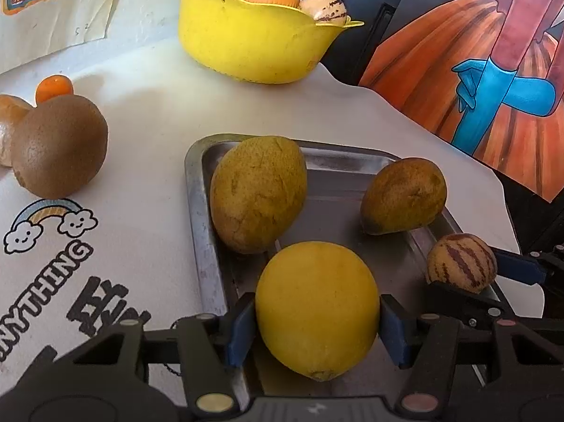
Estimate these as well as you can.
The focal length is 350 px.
lens-to-brown kiwi seen at <59, 149> distance (mm) = 141
true width of the dull yellow-green fruit seen at <318, 297> (mm) = 48
